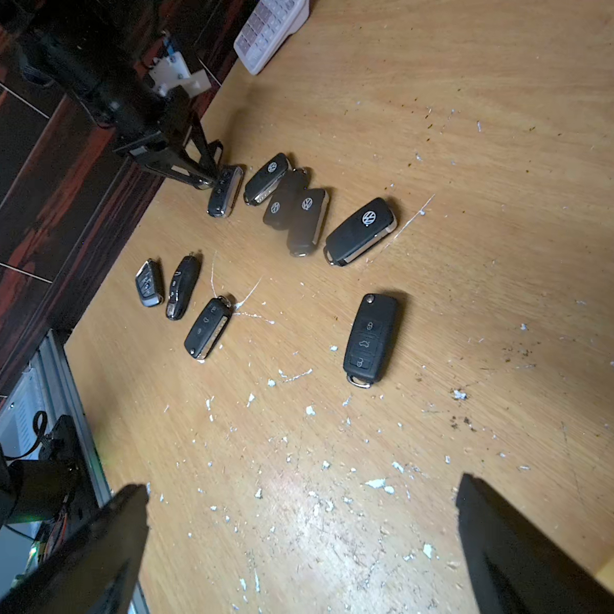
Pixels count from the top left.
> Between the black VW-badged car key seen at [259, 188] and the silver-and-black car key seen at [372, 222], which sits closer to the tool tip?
silver-and-black car key
